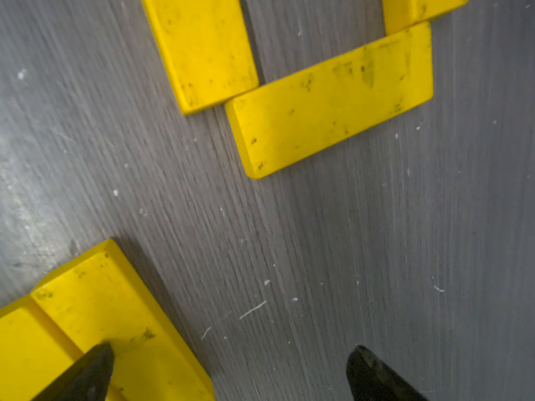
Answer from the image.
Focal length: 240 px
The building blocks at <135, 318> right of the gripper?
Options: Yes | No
No

